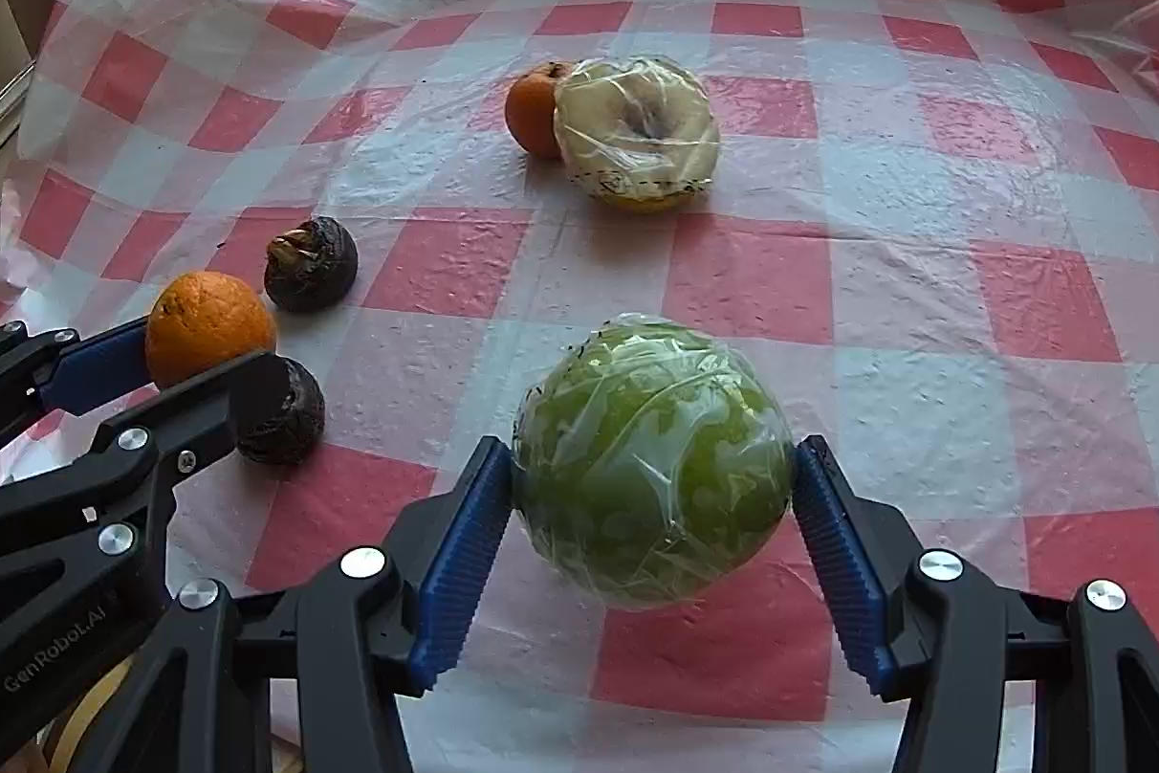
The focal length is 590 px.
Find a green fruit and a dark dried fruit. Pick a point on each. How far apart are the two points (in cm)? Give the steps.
Green fruit: pixel (650, 448), depth ≈ 9.4 cm
Dark dried fruit: pixel (311, 262), depth ≈ 19.5 cm
Offset in the image plane ≈ 13.4 cm
Depth offset = 19.5 − 9.4 = 10.1 cm
Straight-line distance = √(offset in the image plane² + depth offset²) = √(13.4² + 10.1²) = 16.8 cm
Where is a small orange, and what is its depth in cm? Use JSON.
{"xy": [209, 319], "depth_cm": 10.9}
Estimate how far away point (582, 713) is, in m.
0.115
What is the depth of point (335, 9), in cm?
36.4
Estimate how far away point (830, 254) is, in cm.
20.3
